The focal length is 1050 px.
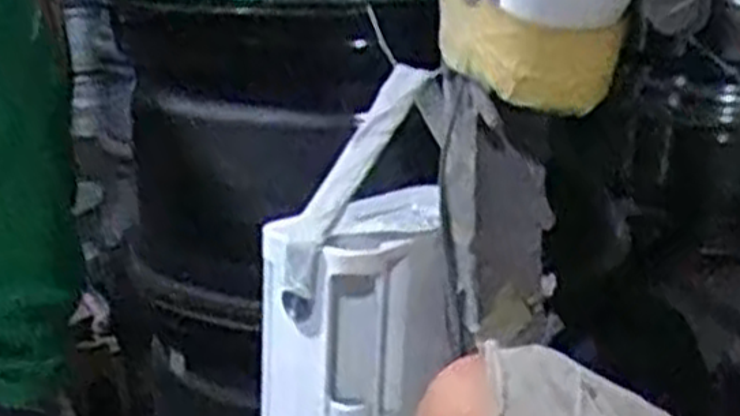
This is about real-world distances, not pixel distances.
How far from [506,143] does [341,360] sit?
0.193 m

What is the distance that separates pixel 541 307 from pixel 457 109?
0.508 feet

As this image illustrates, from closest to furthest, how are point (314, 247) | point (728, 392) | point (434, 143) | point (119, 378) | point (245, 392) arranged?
point (314, 247)
point (434, 143)
point (245, 392)
point (119, 378)
point (728, 392)

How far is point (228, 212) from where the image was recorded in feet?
3.164

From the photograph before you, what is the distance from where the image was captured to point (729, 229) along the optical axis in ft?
5.581

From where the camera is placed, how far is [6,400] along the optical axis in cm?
76.8

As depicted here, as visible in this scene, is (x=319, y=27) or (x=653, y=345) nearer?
(x=319, y=27)

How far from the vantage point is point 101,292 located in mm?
1208

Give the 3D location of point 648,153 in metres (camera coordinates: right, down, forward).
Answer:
(0.432, -0.085, 1.611)

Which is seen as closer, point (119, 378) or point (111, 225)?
point (119, 378)

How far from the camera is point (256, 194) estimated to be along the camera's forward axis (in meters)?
0.974

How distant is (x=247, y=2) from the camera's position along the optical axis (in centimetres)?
84.3

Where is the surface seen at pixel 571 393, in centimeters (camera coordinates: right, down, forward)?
(9.9, 9.1, 50.5)

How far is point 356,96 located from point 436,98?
199 mm

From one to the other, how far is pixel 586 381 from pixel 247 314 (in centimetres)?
48.0

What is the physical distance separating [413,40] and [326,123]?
114 mm

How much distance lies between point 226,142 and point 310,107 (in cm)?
7.7

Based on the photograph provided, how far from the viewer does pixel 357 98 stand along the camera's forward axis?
3.058 feet

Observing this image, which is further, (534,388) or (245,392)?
(245,392)

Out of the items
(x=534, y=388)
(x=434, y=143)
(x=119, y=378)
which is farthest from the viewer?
(x=119, y=378)

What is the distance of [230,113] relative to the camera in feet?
2.890

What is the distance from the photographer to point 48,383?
0.810 metres

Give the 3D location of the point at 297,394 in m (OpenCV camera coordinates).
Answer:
(-0.049, 0.127, 0.710)
